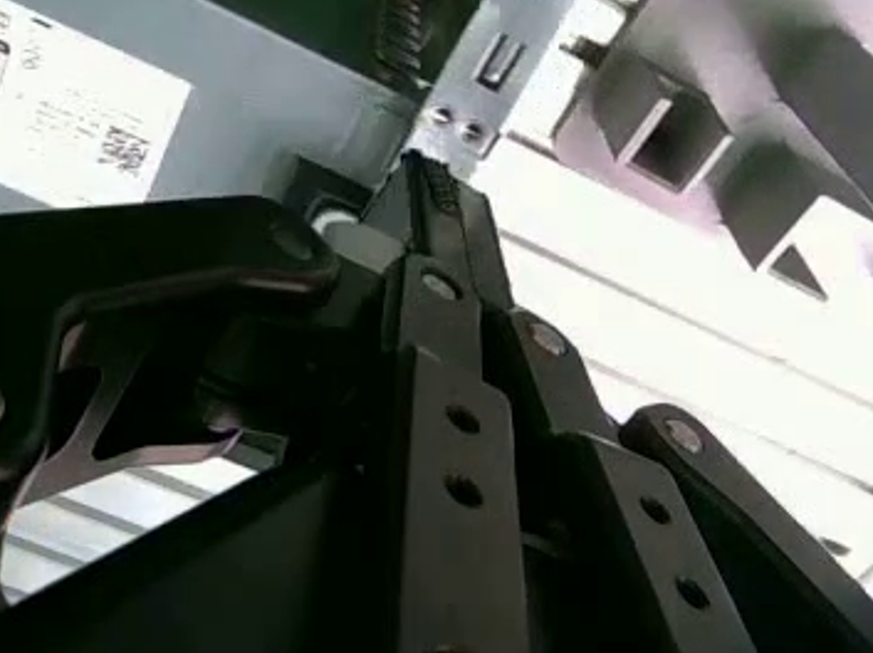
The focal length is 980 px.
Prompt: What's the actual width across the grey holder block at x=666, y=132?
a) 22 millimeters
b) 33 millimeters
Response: b) 33 millimeters

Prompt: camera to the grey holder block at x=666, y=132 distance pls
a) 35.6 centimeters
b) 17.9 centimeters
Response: a) 35.6 centimeters

